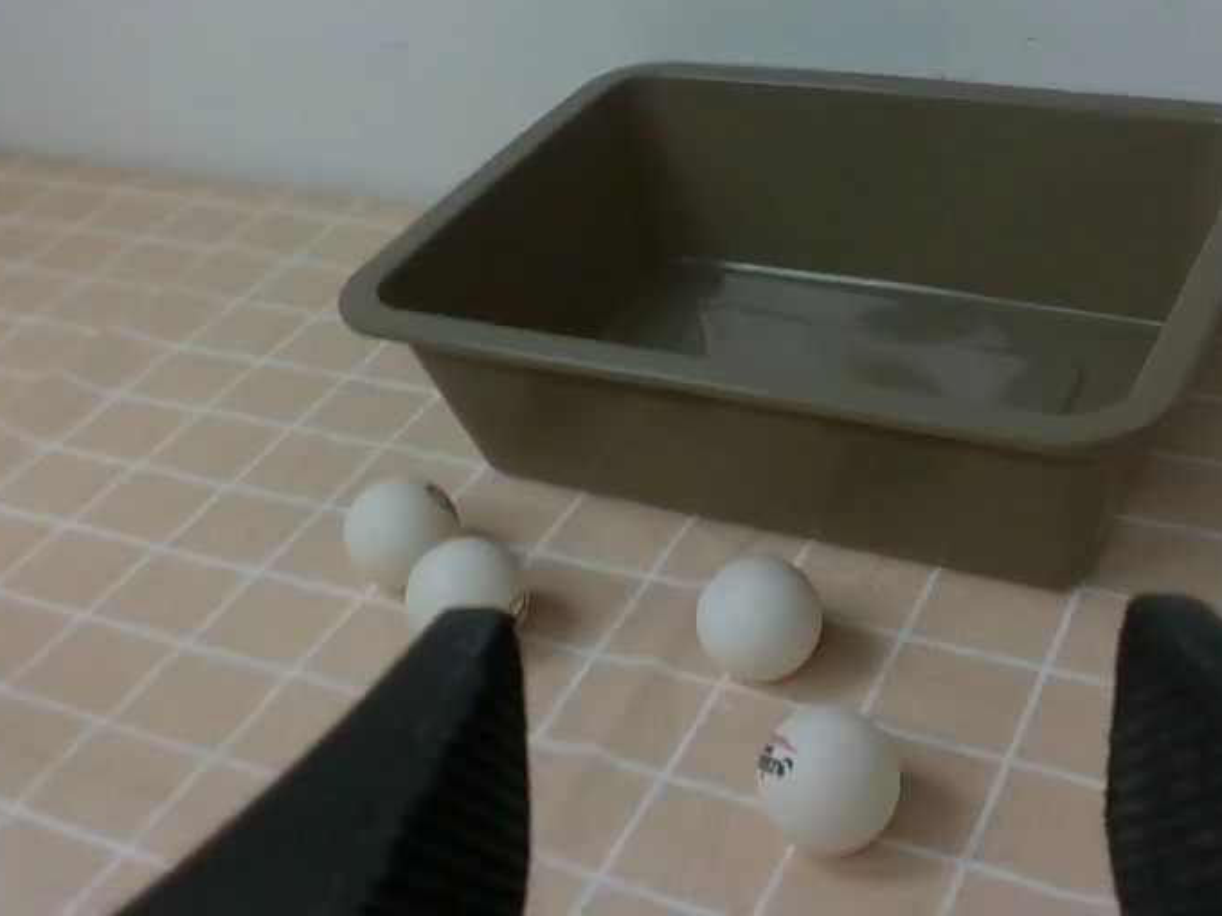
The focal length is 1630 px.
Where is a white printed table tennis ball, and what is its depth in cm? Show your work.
Position in the image: (825, 765)
Endpoints: (777, 728), (881, 831)
Apparent size = √((881 - 777)² + (831 - 728)²) = 146 px
True size ≈ 3.9 cm
Distance from the camera = focal length · true size / apparent size = 1630 · 3.9 / 146 = 43.5 cm
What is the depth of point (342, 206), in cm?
85.6
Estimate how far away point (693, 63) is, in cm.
73.1
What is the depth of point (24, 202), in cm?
90.3
